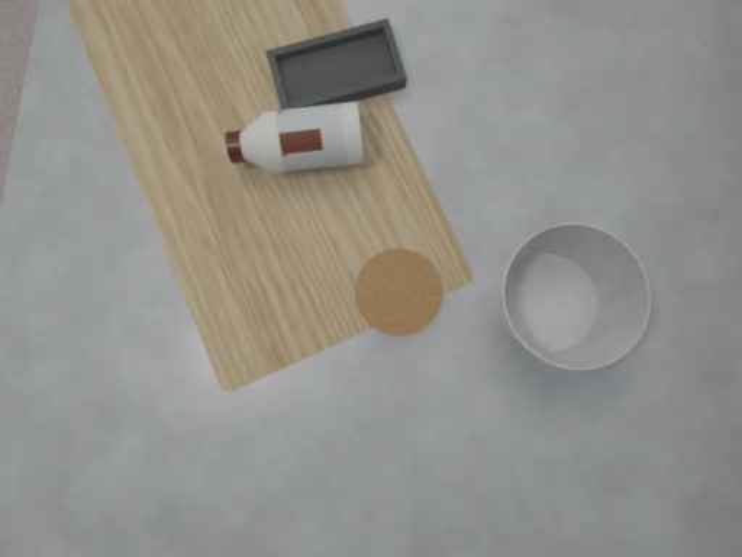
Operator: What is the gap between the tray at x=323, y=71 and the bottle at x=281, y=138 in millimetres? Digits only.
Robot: 7
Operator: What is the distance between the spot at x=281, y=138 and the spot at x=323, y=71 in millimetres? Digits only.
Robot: 109
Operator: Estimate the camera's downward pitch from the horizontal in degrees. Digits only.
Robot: 82
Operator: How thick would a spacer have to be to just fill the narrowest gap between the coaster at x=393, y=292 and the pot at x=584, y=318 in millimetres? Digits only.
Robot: 53
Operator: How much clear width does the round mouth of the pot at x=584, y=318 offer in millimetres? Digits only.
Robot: 120
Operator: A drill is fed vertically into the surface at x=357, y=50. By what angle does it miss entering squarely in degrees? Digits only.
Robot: 1
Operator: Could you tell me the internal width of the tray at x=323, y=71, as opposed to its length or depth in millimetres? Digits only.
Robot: 53
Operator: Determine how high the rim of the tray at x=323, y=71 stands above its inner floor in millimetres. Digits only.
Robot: 12
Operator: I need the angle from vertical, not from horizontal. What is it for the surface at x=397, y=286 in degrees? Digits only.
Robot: 90
